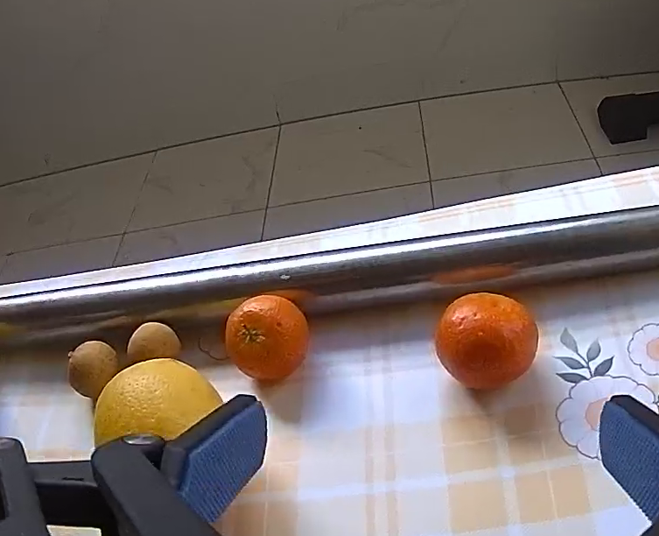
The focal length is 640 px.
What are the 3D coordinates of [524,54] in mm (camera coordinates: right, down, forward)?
(387, -432, 1231)

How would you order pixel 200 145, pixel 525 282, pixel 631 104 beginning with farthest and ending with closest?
pixel 200 145
pixel 631 104
pixel 525 282

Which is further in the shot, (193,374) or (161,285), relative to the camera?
(161,285)

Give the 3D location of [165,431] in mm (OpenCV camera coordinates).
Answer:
(-57, 55, 213)

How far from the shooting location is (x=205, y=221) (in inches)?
47.68

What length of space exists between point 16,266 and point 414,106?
900 mm

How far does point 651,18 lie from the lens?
114.1 cm

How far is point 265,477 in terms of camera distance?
24.5cm

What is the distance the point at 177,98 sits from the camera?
1339 mm

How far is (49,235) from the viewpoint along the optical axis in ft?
4.304

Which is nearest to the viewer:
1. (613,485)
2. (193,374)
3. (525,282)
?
(613,485)

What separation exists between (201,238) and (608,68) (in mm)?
890

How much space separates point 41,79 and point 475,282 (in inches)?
51.97

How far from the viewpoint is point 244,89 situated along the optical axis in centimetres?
132.1

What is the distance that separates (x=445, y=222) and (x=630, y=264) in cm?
10.2

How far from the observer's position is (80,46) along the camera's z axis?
125.8 cm

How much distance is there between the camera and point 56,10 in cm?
119.8

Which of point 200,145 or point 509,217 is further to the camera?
point 200,145

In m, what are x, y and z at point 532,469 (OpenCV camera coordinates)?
(0.071, 0.073, 0.219)

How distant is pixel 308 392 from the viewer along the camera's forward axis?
27.0cm

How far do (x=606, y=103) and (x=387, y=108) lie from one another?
452mm

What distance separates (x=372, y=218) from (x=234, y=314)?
84.7cm

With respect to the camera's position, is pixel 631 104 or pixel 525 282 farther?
pixel 631 104
